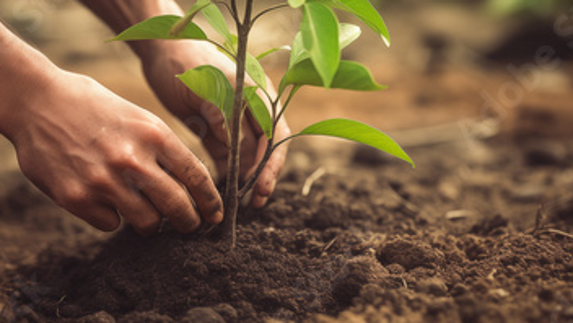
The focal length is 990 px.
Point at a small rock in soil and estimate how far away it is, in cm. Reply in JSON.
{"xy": [407, 253], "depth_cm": 73.0}
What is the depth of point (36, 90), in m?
0.701
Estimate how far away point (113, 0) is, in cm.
86.2
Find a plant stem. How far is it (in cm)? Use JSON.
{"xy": [240, 93], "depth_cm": 69.2}
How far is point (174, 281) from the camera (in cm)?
71.6
